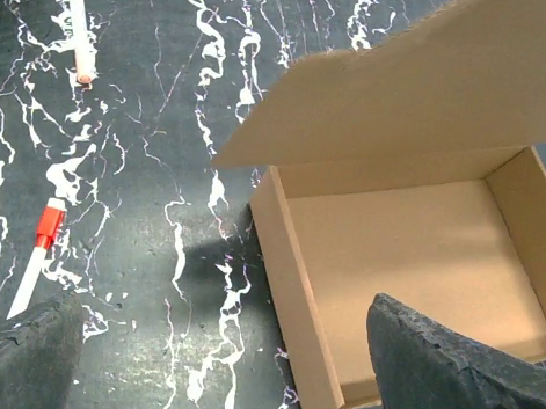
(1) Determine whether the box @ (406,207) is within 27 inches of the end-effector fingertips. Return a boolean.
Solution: True
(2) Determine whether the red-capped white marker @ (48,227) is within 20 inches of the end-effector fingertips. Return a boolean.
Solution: True
